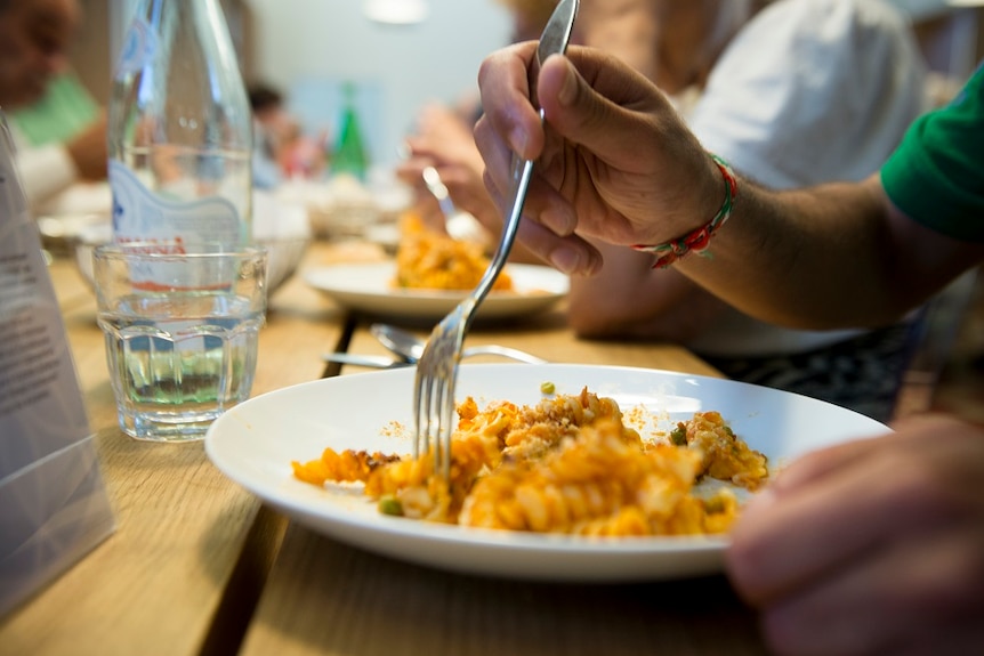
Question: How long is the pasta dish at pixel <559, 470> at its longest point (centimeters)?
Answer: 17.8

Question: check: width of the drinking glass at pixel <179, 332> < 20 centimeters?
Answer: yes

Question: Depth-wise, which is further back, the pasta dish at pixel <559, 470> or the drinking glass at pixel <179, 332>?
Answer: drinking glass

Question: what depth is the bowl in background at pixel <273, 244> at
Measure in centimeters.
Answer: 86.9

